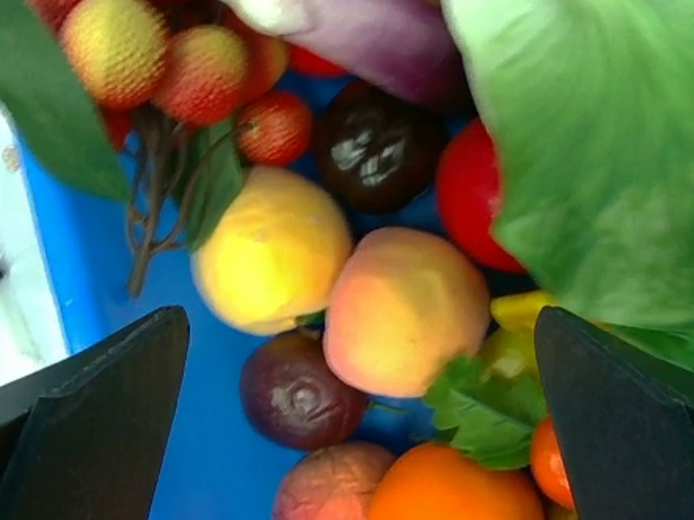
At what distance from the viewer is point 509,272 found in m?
0.283

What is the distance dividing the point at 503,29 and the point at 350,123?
10.6 centimetres

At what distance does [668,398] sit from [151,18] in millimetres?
192

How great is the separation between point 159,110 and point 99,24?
54 mm

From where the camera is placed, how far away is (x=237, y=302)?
0.925ft

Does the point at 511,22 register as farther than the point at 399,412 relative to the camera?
No

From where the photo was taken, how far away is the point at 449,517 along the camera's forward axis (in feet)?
0.815

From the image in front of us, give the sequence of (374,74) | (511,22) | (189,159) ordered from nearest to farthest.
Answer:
(511,22)
(374,74)
(189,159)

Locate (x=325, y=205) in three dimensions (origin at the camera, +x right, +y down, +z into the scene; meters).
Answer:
(-0.010, -0.026, 0.293)

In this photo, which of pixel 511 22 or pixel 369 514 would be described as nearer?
pixel 511 22

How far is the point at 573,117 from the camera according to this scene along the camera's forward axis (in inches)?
6.56

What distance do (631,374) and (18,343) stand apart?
0.403m

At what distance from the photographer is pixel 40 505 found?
3.35 inches

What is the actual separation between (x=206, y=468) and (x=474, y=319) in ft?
0.456

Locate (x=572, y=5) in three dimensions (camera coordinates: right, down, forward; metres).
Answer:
(0.064, -0.073, 0.171)

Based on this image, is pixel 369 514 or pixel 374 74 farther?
pixel 369 514

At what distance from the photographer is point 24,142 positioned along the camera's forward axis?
0.224 m

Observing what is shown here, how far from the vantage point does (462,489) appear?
255 millimetres

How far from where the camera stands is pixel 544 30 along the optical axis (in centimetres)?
17.8

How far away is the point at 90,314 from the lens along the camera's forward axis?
0.247 m

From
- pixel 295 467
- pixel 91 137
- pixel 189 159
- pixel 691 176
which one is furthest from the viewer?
pixel 295 467

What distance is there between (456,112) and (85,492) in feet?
0.783

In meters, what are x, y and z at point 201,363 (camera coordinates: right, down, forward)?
(-0.069, 0.049, 0.297)
